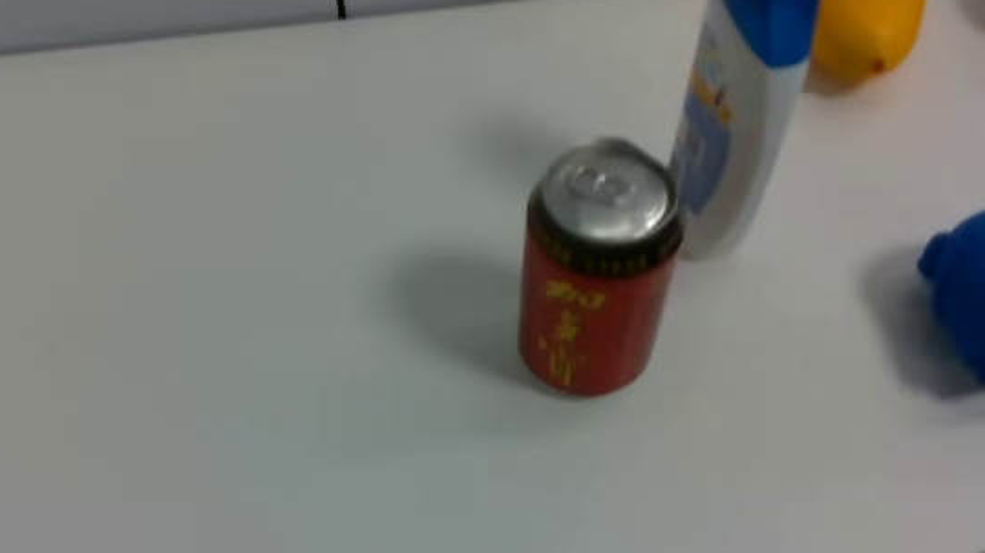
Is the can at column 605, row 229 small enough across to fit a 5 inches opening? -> Yes.
